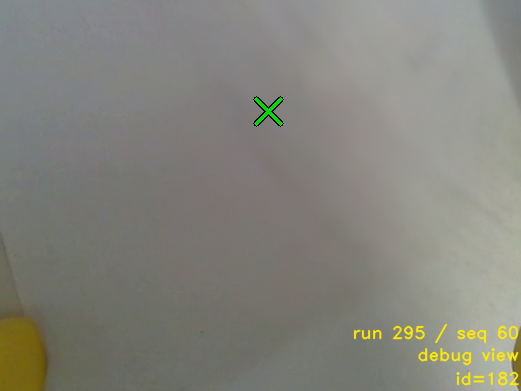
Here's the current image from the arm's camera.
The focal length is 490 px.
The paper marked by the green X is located 5.2 centimetres from the end effector's fingertips.
